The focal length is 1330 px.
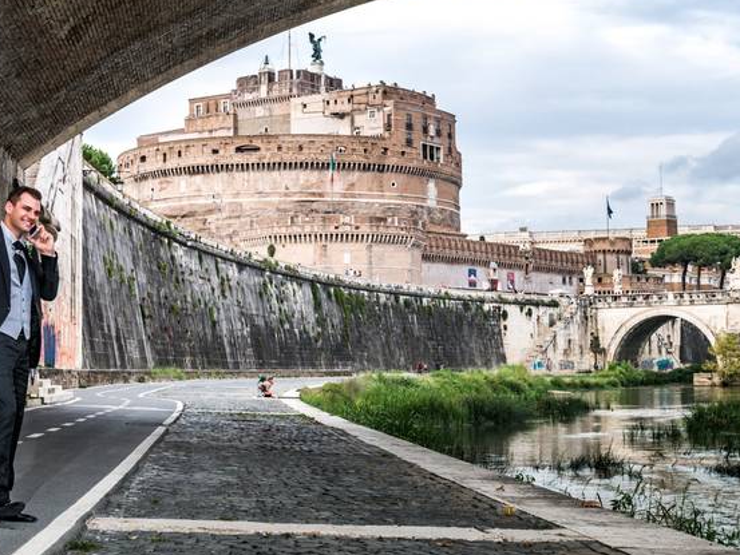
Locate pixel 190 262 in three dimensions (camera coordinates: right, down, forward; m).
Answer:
(-7.05, -0.58, 52.44)

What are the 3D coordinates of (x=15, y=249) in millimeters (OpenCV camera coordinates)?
(-1893, -150, 7113)

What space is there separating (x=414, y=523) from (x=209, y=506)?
132 cm

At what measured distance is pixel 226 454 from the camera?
12.7 metres

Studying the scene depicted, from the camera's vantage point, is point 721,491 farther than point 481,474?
Yes

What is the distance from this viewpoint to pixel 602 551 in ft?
21.9

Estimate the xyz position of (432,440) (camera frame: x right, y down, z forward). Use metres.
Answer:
(0.92, 2.40, 19.63)

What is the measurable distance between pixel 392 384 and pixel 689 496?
2184 centimetres

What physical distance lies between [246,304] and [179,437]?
43.1m

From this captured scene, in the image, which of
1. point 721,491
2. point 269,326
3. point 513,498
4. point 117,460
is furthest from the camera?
point 269,326

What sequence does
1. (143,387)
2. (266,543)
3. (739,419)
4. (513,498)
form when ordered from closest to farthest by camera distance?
(266,543), (513,498), (739,419), (143,387)

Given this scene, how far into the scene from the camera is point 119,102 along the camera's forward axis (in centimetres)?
1963

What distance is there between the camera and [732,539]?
33.6ft

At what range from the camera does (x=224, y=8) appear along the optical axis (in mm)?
17220

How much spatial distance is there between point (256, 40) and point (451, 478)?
10035 millimetres

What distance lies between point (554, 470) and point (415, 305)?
61.6 meters

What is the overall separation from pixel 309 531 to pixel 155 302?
4096 cm

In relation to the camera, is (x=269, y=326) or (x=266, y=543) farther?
(x=269, y=326)

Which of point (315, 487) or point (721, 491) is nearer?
point (315, 487)

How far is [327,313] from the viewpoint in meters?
67.1

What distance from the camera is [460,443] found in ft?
70.1

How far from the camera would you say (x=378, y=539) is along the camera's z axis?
684 cm

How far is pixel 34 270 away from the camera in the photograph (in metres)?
7.19
